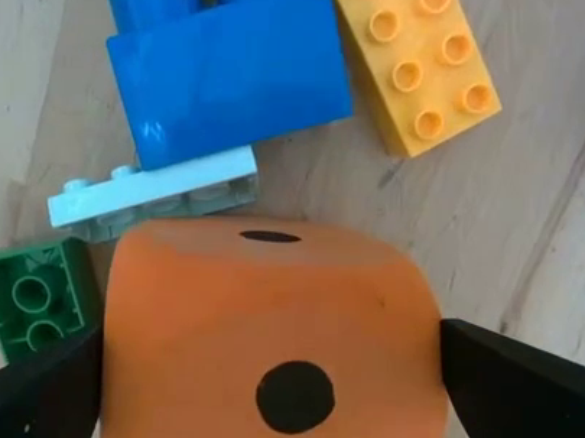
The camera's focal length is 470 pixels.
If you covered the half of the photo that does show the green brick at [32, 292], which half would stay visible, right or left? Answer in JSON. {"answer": "right"}
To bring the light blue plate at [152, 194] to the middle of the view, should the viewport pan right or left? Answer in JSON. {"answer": "left"}
